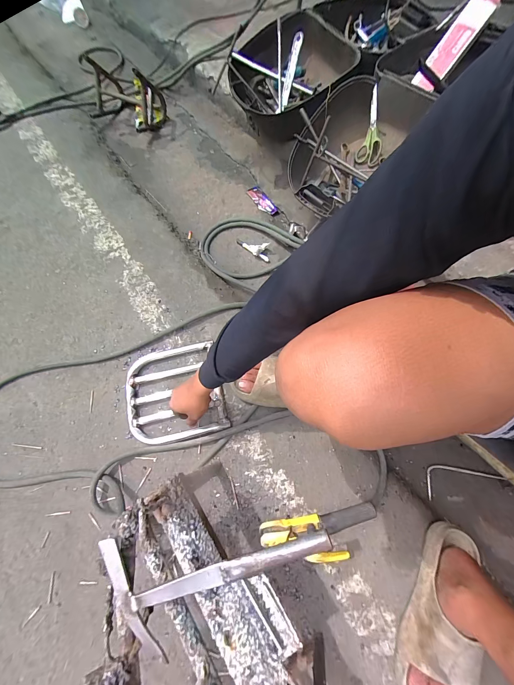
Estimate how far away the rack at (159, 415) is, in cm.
70.2
